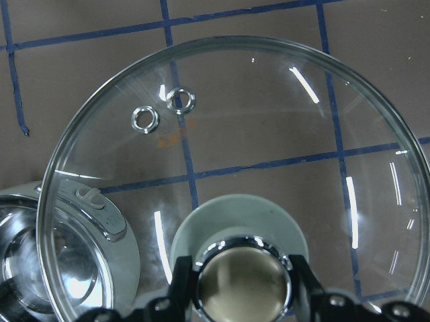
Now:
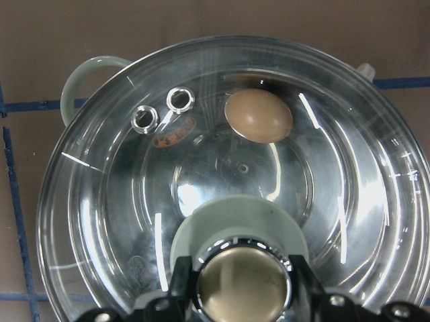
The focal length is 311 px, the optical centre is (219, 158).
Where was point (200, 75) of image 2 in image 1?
moved
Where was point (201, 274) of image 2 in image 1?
moved
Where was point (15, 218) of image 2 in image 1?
out of view
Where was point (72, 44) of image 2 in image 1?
out of view
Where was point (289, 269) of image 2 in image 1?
moved
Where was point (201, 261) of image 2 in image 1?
moved
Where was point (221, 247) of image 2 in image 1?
moved
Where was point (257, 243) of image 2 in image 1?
moved
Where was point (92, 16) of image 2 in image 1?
out of view
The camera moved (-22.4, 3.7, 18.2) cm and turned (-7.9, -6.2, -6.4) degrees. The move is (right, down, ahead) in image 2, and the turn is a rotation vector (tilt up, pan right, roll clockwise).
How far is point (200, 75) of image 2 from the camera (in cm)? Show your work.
In image 1: it moved, so can't triangulate
Depth by eye: about 21.0 cm
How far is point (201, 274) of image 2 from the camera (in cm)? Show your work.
In image 1: it moved, so can't triangulate
Depth by eye: about 13.8 cm
